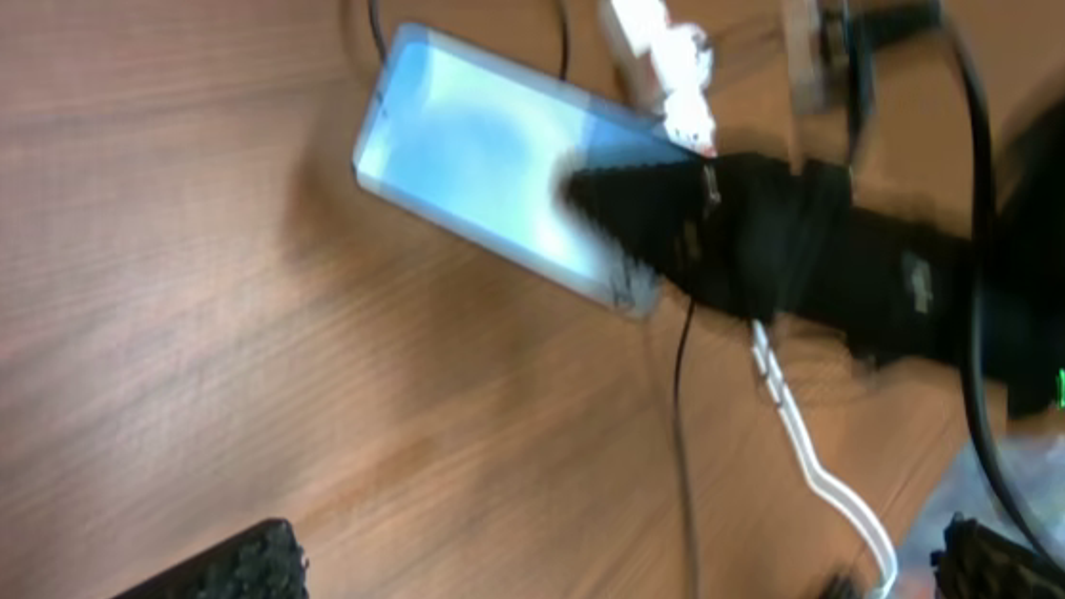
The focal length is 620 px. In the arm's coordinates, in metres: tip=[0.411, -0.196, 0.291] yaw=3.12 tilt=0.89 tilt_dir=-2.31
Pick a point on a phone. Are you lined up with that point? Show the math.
Phone: at (480, 132)
Where the gripper would land, going straight down: (243, 473)
Error right in the image ≈ 0.054 m
Error up in the image ≈ 0.152 m
Image right, in the arm's axes = (cos(yaw), sin(yaw)) = (cos(3.12), sin(3.12)) = (-1.000, 0.022)
Image up, in the arm's axes = (-sin(yaw), cos(yaw)) = (-0.022, -1.000)
Move = error right × image right + error up × image up = 0.054 × (-1.000, 0.022) + 0.152 × (-0.022, -1.000) = (-0.057, -0.151) m
New position = tip + move = (0.411, -0.196) + (-0.057, -0.151) = (0.354, -0.347) m
Length of the move = √((-0.057)² + (-0.151)²) = 0.161 m
Lined up (within 0.02 m)? 0.161 ≥ 0.02, so no
